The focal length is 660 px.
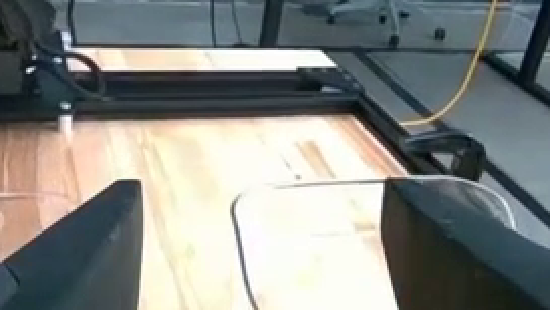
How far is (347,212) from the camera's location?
55.7 centimetres

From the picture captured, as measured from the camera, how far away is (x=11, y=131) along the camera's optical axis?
22.67 inches

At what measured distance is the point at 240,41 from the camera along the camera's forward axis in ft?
10.059

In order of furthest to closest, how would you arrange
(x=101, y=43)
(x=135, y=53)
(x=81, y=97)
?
(x=101, y=43)
(x=135, y=53)
(x=81, y=97)

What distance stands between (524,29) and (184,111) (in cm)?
351.0

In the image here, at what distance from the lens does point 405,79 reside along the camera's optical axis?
307.1cm

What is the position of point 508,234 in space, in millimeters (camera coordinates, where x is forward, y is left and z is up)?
(88, -29, -10)

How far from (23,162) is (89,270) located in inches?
19.86

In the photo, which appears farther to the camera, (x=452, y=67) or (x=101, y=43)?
(x=452, y=67)

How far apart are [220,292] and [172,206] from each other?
0.331 feet

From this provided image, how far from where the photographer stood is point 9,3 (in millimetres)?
534

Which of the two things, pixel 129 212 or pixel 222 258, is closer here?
pixel 129 212

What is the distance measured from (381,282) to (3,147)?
0.332 meters

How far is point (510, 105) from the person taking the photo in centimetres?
299.7

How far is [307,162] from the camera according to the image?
61.9 cm

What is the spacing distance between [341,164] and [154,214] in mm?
196

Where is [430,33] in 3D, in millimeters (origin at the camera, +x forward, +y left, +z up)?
(3586, -829, 665)

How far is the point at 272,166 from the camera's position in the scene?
0.602 metres

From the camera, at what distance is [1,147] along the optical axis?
0.551 m

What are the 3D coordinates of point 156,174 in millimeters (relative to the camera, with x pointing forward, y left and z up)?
(560, 103, -16)

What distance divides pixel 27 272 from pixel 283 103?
62.7cm

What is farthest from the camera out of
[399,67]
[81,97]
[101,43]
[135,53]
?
[399,67]
